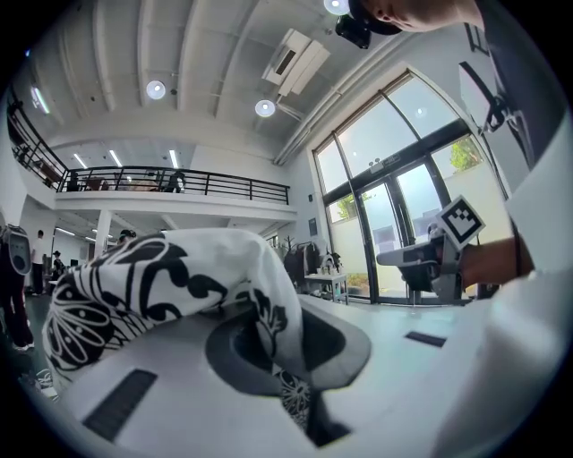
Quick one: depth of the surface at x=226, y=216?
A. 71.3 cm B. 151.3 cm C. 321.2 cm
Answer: C. 321.2 cm
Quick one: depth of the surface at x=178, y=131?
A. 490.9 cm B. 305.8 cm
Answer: B. 305.8 cm
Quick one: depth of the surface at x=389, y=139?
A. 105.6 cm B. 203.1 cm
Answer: B. 203.1 cm
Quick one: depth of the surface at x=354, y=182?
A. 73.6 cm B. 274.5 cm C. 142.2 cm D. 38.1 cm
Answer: B. 274.5 cm
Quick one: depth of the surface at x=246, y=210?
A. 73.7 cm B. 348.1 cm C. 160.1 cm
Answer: B. 348.1 cm
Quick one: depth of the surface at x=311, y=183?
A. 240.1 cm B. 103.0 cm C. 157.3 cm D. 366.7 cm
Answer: D. 366.7 cm
